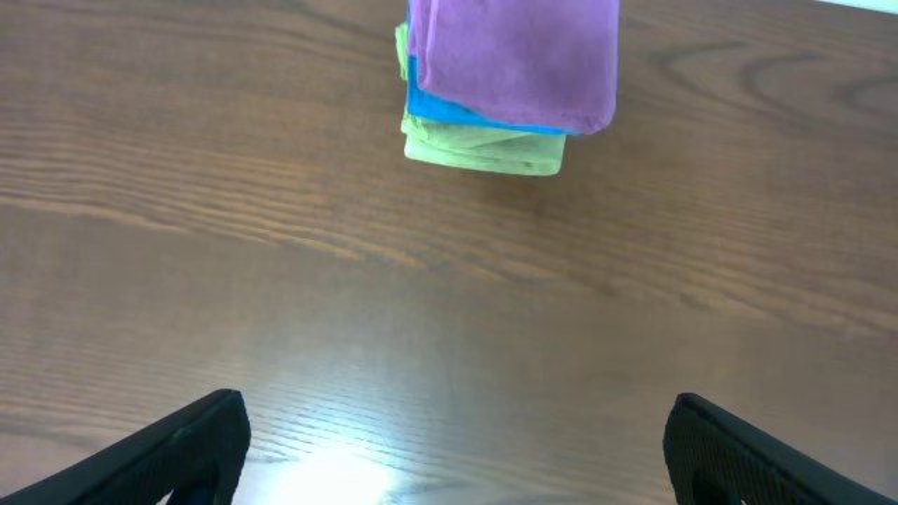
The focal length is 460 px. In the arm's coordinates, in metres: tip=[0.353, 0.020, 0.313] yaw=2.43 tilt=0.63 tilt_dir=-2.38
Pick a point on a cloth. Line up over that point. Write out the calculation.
Cloth: pixel (519, 55)
Spot straight below the gripper: (426, 351)
Offset right in the picture ≈ 0.061 m
Offset up in the picture ≈ 0.212 m
Picture right, in the arm's axes = (cos(yaw), sin(yaw)) = (cos(2.43), sin(2.43)) = (-0.757, 0.653)
Picture up, in the arm's axes = (-sin(yaw), cos(yaw)) = (-0.653, -0.757)
Move = offset right × picture right + offset up × picture up = 0.061 × (-0.757, 0.653) + 0.212 × (-0.653, -0.757) = (-0.185, -0.121) m
New position = tip + move = (0.353, 0.020) + (-0.185, -0.121) = (0.168, -0.101) m
Distance to move = √((-0.185)² + (-0.121)²) = 0.221 m
Lined up to begin with (within 0.02 m)? 0.221 ≥ 0.02, so no
